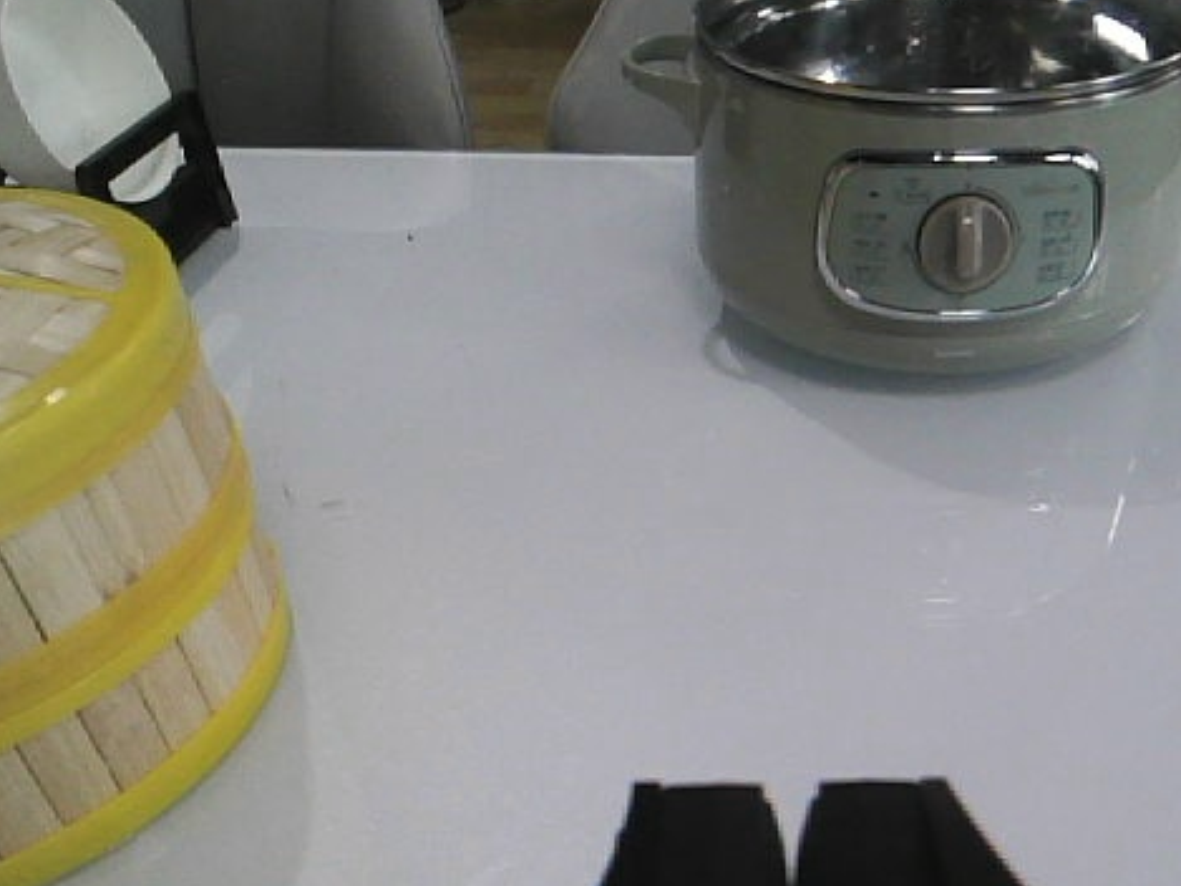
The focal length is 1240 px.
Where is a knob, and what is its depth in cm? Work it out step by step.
Location: (968, 235)
Opposite edges: (965, 195), (965, 293)
Apparent size = 293 − 195 = 98 px
Actual size ≈ 4.1 cm
Depth = focal length × actual size / apparent size = 1240 × 4.1 / 98 = 51.9 cm
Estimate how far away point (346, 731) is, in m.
0.427
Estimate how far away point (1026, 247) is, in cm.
52.6
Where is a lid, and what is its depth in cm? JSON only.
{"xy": [968, 33], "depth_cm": 65.4}
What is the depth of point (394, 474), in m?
0.549
